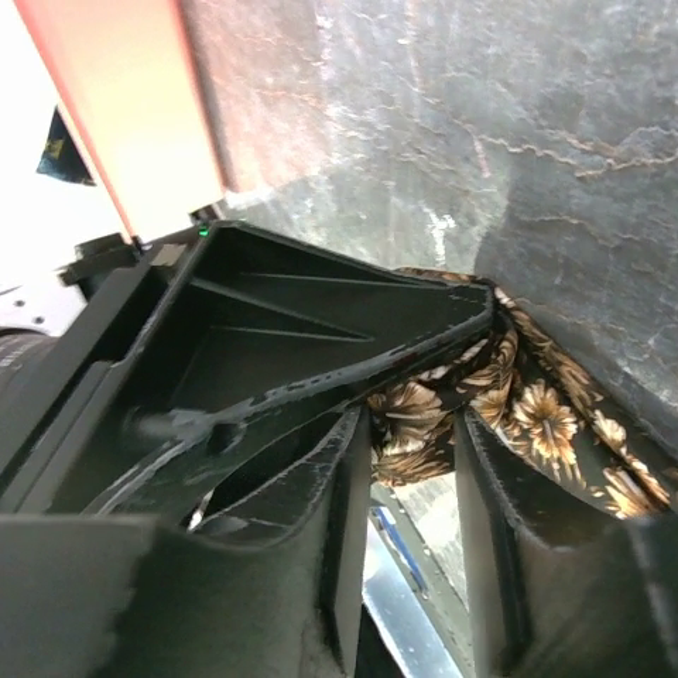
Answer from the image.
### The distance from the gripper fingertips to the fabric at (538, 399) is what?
about 3.5 centimetres

